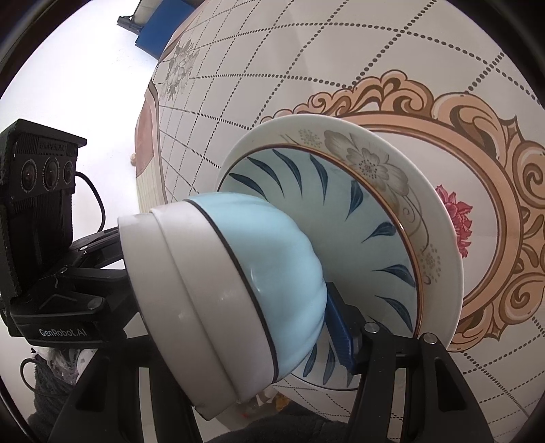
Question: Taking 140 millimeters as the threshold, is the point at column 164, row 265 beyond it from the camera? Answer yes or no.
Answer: No.

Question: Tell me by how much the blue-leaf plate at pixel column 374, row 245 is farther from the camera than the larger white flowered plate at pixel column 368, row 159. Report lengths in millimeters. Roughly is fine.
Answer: About 21 millimeters.

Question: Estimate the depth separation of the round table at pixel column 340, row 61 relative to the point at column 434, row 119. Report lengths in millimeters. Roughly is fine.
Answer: About 27 millimeters.

